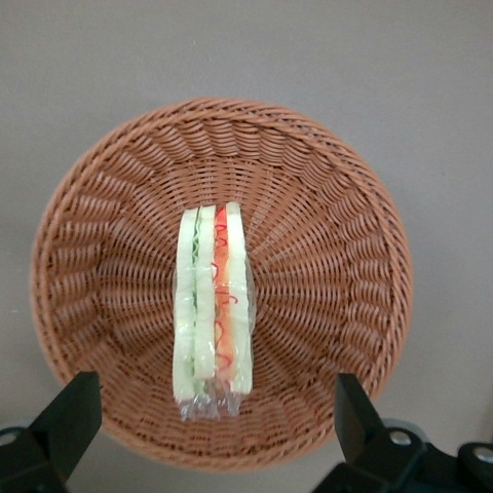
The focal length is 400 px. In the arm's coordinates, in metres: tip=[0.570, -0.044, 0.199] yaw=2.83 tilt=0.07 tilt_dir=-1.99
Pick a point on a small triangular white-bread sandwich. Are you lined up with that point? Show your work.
Small triangular white-bread sandwich: pixel (209, 316)
Going straight down, the gripper lands at: (229, 317)
Error right in the image ≈ -0.014 m
Error up in the image ≈ 0.001 m
Image right, in the arm's axes = (cos(yaw), sin(yaw)) = (cos(2.83), sin(2.83)) = (-0.952, 0.307)
Image up, in the arm's axes = (-sin(yaw), cos(yaw)) = (-0.307, -0.952)
Move = error right · image right + error up · image up = -0.014 · (-0.952, 0.307) + 0.001 · (-0.307, -0.952) = (0.013, -0.005) m
Target = tip + move = (0.570, -0.044) + (0.013, -0.005) = (0.583, -0.049) m
Length of the move = √(0.013² + (-0.005)²) = 0.014 m
Lined up (within 0.02 m)? 0.014 < 0.02, so yes
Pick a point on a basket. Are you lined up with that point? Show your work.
Basket: pixel (331, 268)
Going straight down, the gripper lands at: (229, 317)
Error right in the image ≈ 0.084 m
Error up in the image ≈ 0.019 m
Image right, in the arm's axes = (cos(yaw), sin(yaw)) = (cos(2.83), sin(2.83)) = (-0.952, 0.307)
Image up, in the arm's axes = (-sin(yaw), cos(yaw)) = (-0.307, -0.952)
Move = error right · image right + error up · image up = 0.084 · (-0.952, 0.307) + 0.019 · (-0.307, -0.952) = (-0.086, 0.008) m
Target = tip + move = (0.570, -0.044) + (-0.086, 0.008) = (0.484, -0.036) m
Length of the move = √((-0.086)² + 0.008²) = 0.086 m
Lined up (within 0.02 m)? 0.086 ≥ 0.02, so no
